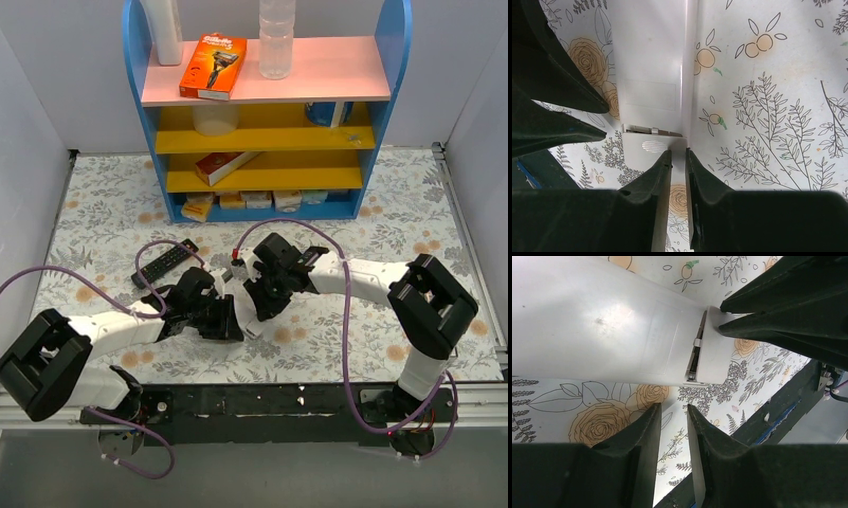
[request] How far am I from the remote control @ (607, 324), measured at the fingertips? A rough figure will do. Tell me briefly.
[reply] The separation between the fingertips and the remote control @ (607, 324) measures 8 centimetres.
